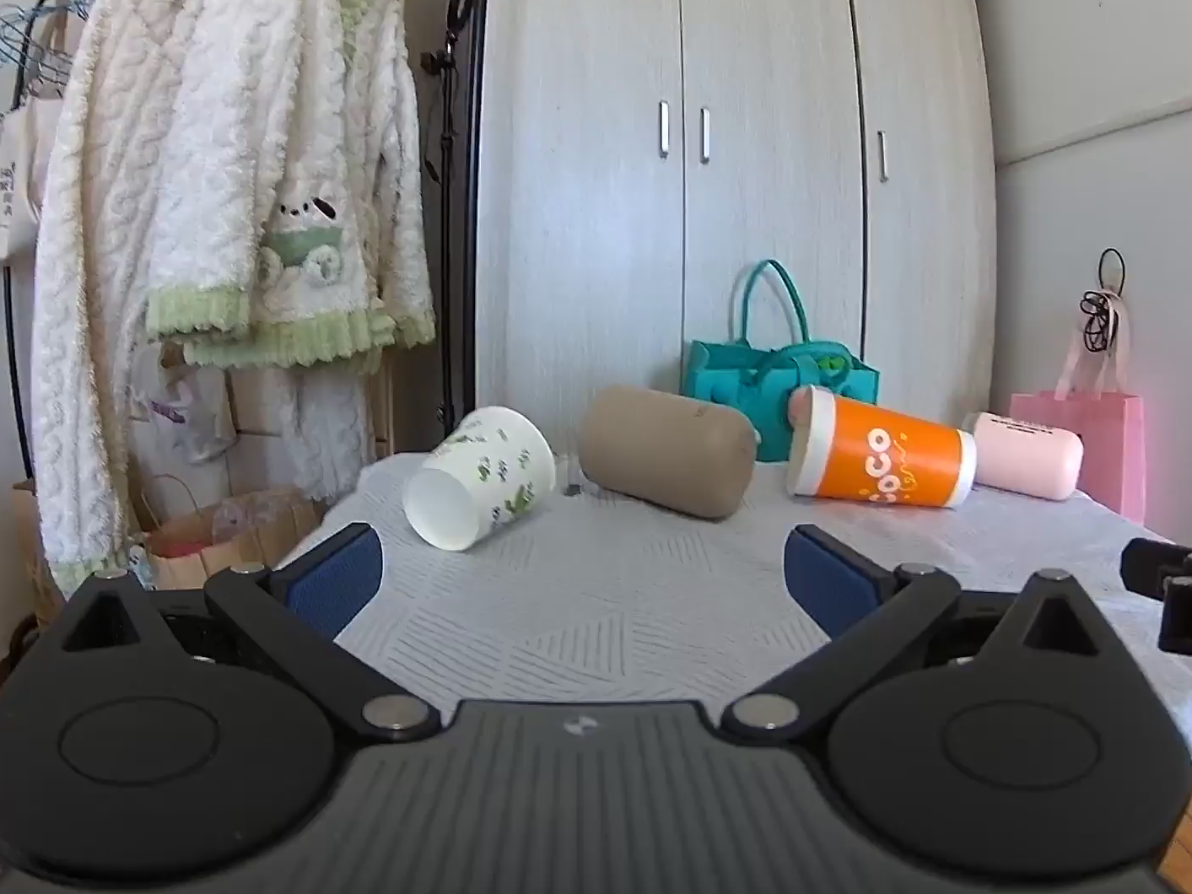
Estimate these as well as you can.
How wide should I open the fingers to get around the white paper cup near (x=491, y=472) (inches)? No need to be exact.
2 in

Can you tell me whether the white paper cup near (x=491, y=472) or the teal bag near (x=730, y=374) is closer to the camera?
the white paper cup

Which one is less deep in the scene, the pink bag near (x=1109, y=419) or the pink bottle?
the pink bottle

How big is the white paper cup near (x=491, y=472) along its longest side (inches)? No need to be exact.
4 in

